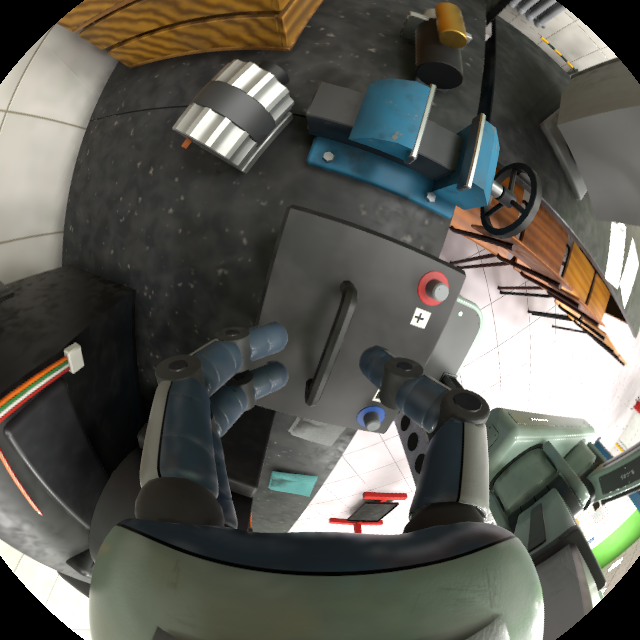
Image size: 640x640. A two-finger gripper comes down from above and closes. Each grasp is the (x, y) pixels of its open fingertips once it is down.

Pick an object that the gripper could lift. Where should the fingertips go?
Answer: [[310, 334], [347, 345]]

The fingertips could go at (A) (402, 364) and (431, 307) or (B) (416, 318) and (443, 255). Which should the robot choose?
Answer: B

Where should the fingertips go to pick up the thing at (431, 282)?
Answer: [[424, 308], [442, 268]]

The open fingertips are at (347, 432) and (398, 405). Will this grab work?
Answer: Yes

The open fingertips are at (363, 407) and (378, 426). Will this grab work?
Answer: Yes

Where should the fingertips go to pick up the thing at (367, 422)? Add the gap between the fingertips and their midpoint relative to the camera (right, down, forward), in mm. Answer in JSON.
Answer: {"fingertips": [[364, 433], [378, 399]], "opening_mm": 53, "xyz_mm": [55, 106, 241]}

